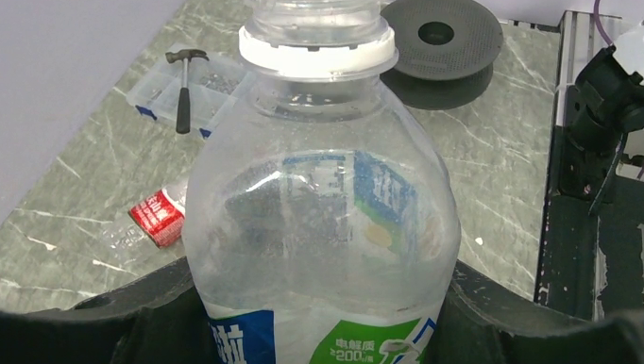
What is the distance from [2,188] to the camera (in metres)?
0.588

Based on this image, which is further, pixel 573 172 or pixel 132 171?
pixel 132 171

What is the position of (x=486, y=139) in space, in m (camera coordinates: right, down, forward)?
(0.243, -0.063, 0.583)

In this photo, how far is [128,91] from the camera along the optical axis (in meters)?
0.709

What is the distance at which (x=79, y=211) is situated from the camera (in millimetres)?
593

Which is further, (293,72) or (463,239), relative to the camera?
(463,239)

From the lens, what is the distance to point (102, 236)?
22.38 inches

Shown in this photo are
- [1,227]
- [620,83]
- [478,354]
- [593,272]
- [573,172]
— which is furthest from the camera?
[1,227]

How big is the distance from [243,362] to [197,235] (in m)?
0.030

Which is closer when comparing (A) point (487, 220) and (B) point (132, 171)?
(A) point (487, 220)

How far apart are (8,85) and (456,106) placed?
62.6cm

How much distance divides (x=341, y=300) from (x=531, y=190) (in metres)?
0.534

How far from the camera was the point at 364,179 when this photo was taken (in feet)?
0.241

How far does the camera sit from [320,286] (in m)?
0.078

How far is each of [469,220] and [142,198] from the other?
1.488 feet

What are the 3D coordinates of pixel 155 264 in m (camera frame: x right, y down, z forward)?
(-0.213, 0.107, 0.538)

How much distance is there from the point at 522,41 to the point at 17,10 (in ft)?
2.469

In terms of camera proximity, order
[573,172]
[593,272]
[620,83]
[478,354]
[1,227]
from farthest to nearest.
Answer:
[1,227]
[573,172]
[593,272]
[620,83]
[478,354]

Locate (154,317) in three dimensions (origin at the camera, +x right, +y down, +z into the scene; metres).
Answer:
(-0.028, 0.023, 0.070)

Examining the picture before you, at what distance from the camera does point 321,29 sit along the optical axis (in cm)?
7.0

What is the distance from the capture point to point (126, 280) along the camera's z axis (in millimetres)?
531

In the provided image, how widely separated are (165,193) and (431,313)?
49.1cm

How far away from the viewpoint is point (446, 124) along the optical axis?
604mm
